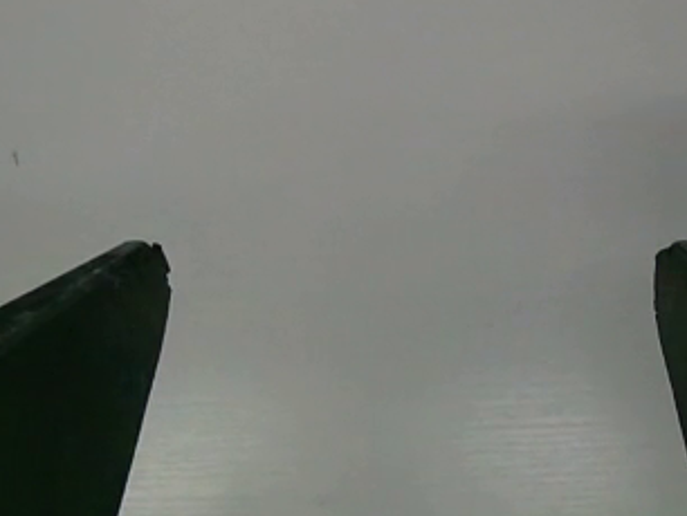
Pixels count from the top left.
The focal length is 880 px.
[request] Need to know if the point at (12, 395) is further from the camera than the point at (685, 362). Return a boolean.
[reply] False
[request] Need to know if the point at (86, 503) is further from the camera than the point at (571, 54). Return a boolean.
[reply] False
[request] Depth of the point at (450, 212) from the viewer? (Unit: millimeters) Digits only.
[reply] 409
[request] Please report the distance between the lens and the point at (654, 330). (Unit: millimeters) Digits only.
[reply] 399
